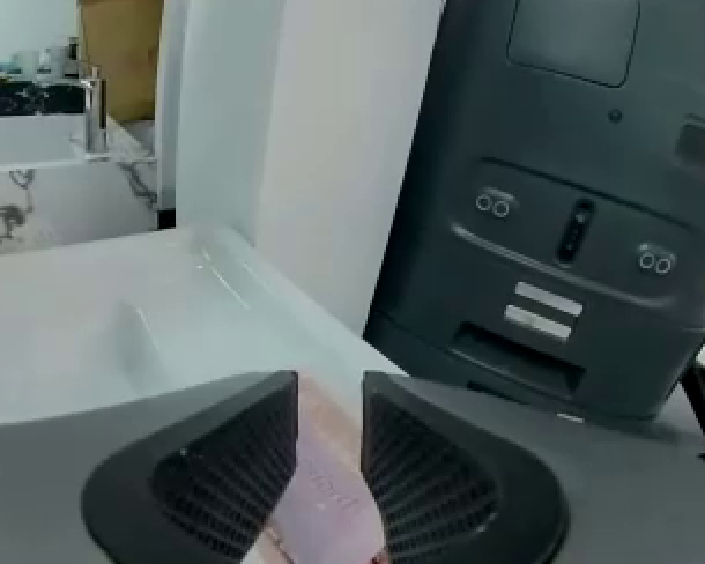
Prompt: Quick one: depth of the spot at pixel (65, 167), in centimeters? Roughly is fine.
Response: 38 centimeters

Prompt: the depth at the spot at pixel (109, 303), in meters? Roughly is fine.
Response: 0.25 meters

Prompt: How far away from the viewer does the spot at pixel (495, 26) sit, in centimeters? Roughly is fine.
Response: 36 centimeters

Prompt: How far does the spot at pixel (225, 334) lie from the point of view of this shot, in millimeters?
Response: 261 millimeters

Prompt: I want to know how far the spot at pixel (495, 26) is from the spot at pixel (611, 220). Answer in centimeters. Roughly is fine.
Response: 30 centimeters

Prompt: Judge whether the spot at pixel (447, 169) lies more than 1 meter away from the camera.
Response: No

